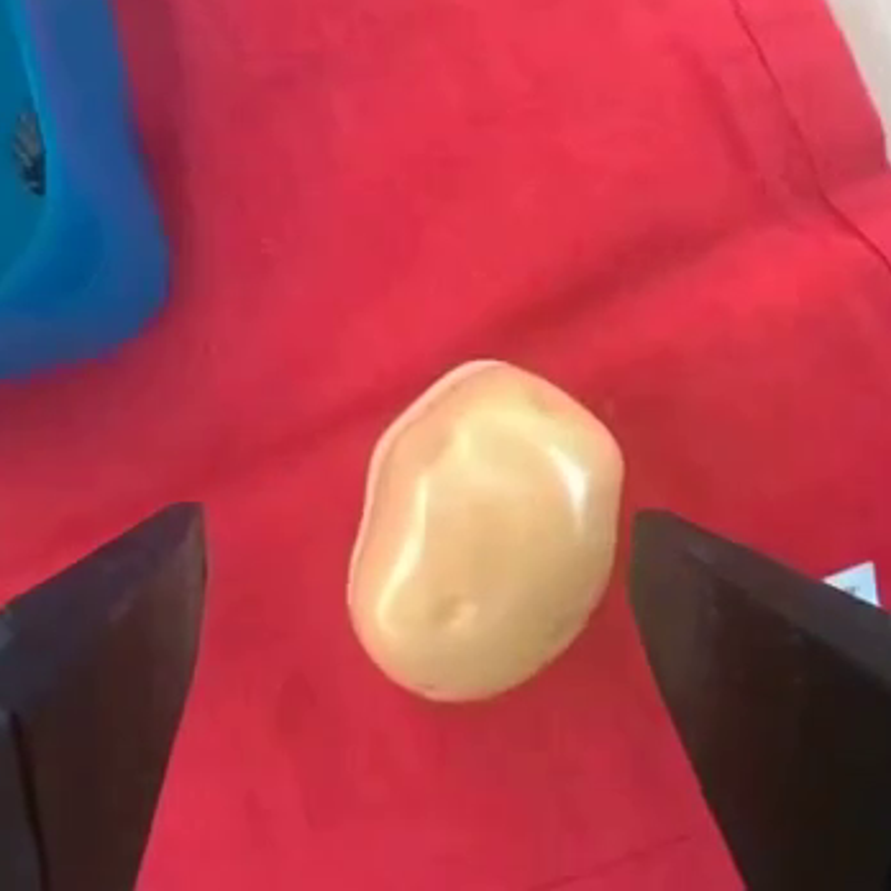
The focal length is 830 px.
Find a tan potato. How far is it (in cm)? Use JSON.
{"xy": [492, 485], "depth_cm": 13.5}
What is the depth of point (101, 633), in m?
0.074
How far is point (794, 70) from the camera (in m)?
0.163
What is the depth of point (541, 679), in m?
0.162
